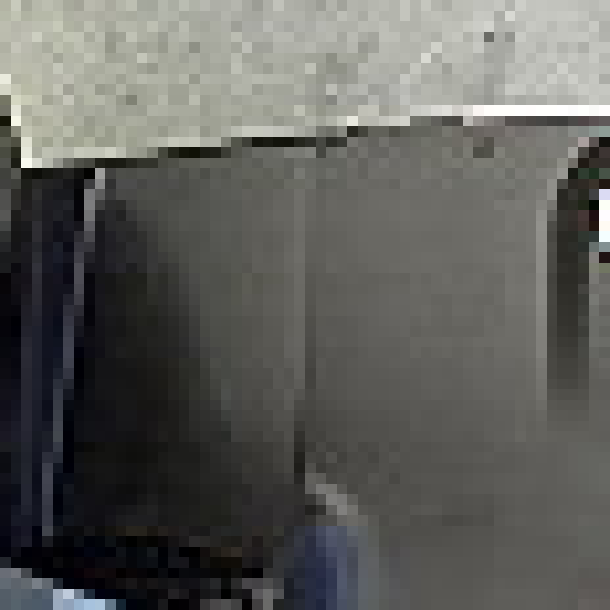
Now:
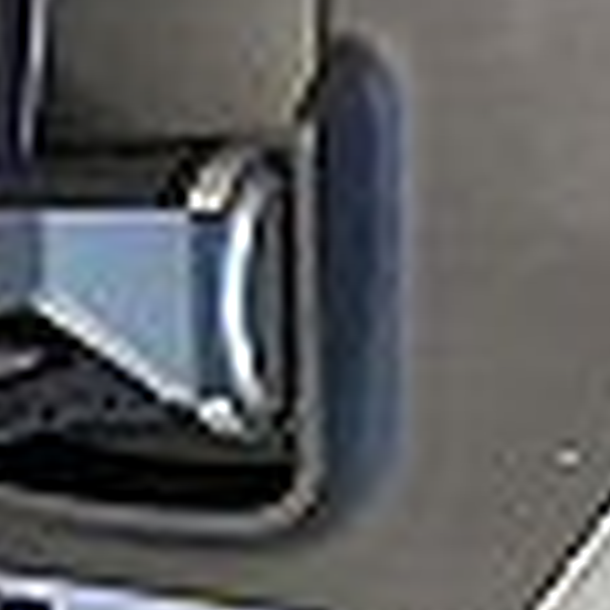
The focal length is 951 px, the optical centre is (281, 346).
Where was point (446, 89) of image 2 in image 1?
[403, 552]
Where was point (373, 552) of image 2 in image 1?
out of view
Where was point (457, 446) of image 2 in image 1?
out of view
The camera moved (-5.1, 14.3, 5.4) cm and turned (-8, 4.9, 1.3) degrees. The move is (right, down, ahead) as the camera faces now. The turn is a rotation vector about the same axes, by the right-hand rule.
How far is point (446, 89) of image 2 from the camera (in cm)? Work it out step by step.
Same point in image 1: (403, 552)
Lens distortion: small
With the camera's turn undone = (403, 552) rotated by (8, -4.9, -1.3) degrees = (322, 413)
Disparity in y = 413 − 89 = 324 px
Pixels from centre = 413 − 346 = 67 px
Depth = (focal length × move down − pixels from centre × move ahead) ÷ disparity = (951 × 14.3 − 67 × 5.4) ÷ 324 = (13599.3 − 361.8) ÷ 324 = 13237.5 ÷ 324 = 40.9 cm
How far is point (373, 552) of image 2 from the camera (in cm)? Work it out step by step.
Same point in image 1: out of view, so can't triangulate
Depth ≈ 42.5 cm
